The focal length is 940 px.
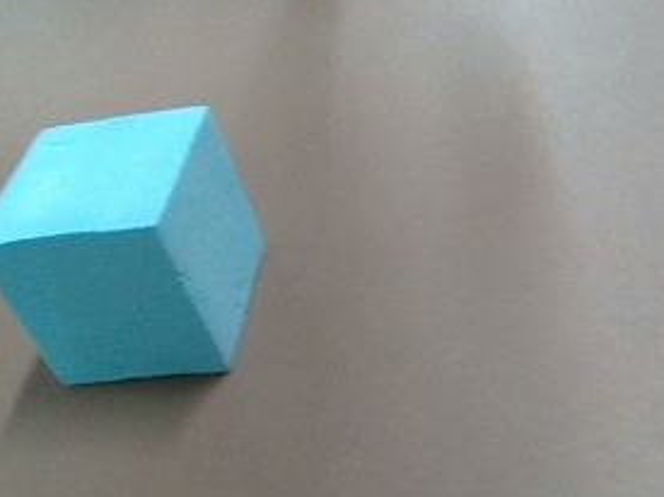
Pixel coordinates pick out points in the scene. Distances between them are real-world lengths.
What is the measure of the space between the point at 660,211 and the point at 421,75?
13.8cm

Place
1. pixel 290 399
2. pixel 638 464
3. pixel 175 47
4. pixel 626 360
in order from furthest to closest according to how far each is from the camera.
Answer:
pixel 175 47
pixel 290 399
pixel 626 360
pixel 638 464

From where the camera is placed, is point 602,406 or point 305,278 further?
point 305,278

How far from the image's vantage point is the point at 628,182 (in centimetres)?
31.2

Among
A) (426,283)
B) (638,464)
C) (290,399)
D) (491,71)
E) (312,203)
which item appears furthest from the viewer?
(491,71)

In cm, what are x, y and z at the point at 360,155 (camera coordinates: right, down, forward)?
(1.2, -3.5, 36.6)

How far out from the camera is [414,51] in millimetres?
420

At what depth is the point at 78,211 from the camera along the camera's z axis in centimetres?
27.2

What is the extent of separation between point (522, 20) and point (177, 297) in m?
0.224

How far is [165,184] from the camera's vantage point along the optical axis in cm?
27.0

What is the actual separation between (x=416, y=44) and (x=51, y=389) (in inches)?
8.69

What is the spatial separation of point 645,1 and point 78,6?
1.068 feet

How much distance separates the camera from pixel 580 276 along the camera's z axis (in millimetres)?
283

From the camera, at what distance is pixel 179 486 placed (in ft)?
0.855

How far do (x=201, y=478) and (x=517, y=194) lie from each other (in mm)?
145

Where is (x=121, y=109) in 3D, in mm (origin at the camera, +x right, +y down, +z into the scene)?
(-97, -64, 447)

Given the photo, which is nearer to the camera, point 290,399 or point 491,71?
point 290,399

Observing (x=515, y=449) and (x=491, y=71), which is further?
(x=491, y=71)

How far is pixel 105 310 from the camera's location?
0.923 feet

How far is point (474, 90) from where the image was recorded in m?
0.382

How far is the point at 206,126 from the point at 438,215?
8.5cm

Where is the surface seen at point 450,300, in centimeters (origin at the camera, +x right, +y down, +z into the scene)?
(3.7, 1.6, 29.1)

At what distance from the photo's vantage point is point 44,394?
306mm
